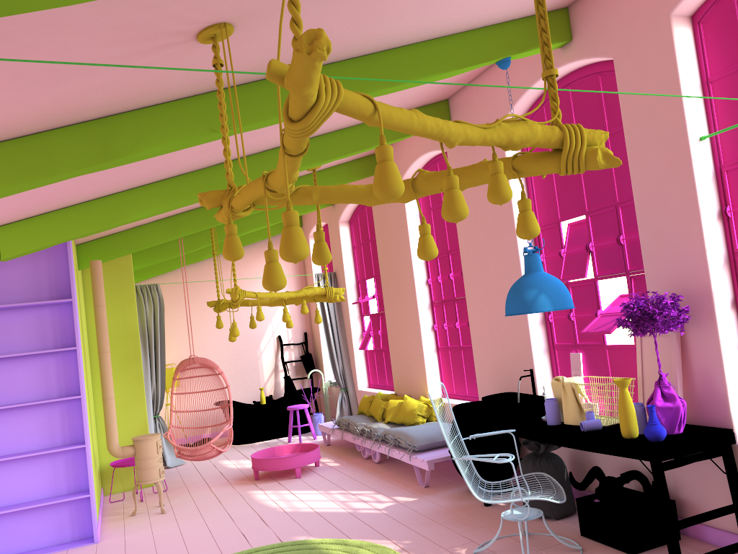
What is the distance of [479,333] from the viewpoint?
6.91 metres

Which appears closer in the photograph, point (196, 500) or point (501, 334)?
point (501, 334)

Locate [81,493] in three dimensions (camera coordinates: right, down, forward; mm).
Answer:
(-2787, 2025, 6187)

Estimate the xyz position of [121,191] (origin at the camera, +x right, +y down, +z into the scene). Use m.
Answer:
(-2.22, -0.83, 5.73)

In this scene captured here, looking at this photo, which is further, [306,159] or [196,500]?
[196,500]

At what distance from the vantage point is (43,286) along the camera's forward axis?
6346mm

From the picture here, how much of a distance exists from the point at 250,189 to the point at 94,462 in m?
5.23

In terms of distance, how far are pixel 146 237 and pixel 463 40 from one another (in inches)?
182

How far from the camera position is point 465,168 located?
289cm

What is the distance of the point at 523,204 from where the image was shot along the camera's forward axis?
2715 mm

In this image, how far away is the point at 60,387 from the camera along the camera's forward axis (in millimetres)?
6307

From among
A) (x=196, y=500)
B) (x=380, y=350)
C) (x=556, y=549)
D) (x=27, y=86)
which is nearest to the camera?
(x=27, y=86)

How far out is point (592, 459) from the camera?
541 centimetres

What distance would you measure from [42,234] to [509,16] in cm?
423

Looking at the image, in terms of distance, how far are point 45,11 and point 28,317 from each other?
4.53 m

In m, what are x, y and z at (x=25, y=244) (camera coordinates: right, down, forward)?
(-2.90, -0.34, 5.40)

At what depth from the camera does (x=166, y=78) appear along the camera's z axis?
142 inches

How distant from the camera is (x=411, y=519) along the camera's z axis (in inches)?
224

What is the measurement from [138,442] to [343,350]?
446 cm

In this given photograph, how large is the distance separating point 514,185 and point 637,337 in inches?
80.3

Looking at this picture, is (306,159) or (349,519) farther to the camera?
(306,159)

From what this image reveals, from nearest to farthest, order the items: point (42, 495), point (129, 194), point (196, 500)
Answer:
point (129, 194) < point (42, 495) < point (196, 500)

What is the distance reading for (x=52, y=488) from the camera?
620cm
